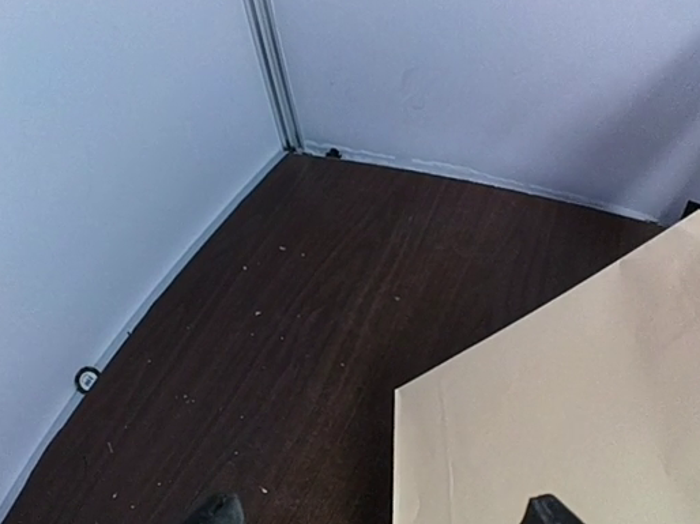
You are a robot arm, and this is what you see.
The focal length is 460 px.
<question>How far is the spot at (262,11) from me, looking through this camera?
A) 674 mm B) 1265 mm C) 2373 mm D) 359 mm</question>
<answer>A)</answer>
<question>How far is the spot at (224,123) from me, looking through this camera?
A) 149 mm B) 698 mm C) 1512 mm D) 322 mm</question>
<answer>B)</answer>
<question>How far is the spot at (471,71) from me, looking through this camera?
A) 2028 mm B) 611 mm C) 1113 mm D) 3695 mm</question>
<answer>B)</answer>
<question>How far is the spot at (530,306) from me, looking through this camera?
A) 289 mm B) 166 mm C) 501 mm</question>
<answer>C)</answer>
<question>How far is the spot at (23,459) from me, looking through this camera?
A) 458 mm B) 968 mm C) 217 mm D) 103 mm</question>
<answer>A)</answer>
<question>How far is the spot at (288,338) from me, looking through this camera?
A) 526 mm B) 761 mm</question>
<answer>A)</answer>
